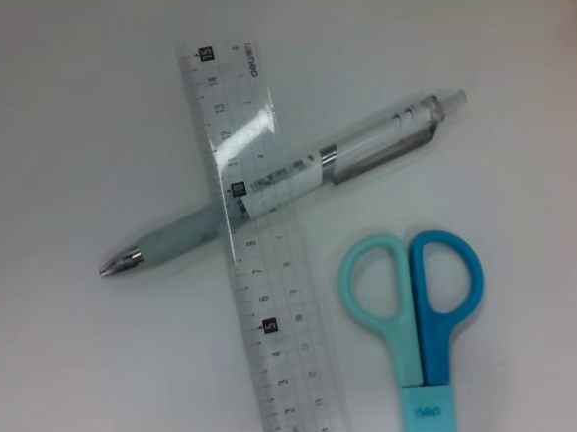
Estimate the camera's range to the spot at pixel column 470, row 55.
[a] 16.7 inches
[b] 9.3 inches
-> b
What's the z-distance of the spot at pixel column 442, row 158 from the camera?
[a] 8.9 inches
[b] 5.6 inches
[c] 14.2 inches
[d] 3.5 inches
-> a
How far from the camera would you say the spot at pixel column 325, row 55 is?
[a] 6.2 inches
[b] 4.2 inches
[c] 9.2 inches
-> c
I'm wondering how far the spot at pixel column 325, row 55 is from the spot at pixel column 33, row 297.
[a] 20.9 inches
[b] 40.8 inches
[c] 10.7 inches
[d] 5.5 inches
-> d
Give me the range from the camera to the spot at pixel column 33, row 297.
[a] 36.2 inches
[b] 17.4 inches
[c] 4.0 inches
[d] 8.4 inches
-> d
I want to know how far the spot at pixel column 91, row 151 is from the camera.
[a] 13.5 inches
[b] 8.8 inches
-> b
